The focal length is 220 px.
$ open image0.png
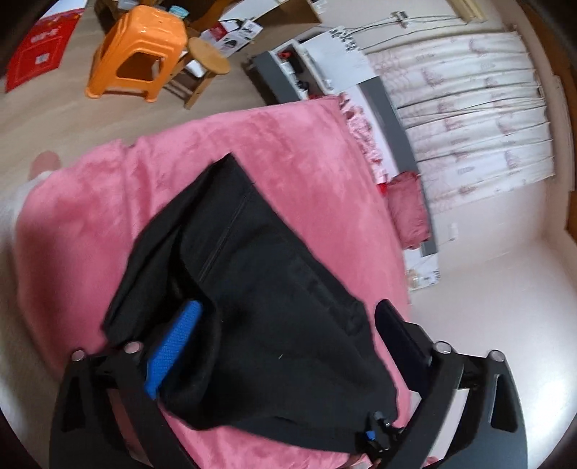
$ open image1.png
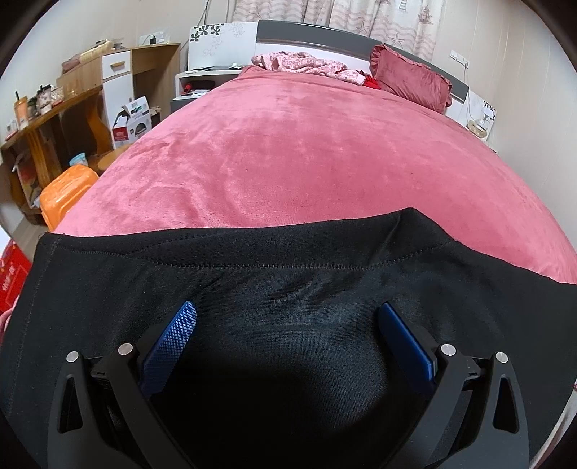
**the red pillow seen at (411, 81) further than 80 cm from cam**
yes

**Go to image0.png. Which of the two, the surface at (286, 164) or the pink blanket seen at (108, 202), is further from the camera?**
surface at (286, 164)

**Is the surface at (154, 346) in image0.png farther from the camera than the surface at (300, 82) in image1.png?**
no

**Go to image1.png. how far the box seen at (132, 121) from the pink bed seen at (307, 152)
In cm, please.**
130.9

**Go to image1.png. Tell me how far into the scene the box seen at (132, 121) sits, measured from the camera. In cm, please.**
93.3

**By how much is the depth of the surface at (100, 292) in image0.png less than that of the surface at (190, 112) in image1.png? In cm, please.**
24.9

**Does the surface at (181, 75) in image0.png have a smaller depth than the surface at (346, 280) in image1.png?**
no

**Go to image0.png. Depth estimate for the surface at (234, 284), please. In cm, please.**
18.9

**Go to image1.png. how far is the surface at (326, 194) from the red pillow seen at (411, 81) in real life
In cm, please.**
181.0

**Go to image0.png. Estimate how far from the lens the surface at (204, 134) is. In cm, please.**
23.2

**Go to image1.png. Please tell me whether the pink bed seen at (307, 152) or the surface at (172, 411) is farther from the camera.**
pink bed seen at (307, 152)

